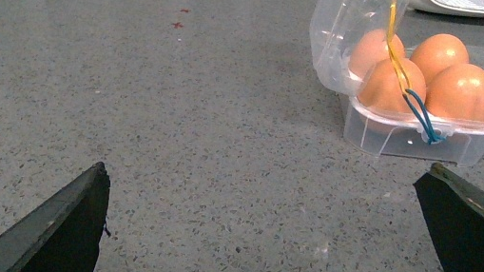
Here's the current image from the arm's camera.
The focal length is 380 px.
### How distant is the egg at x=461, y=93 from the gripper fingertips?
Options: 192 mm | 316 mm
192 mm

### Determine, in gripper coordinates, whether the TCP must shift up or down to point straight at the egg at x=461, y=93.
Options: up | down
down

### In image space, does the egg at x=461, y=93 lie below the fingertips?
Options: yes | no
no

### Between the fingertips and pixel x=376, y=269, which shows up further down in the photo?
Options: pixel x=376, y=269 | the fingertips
pixel x=376, y=269

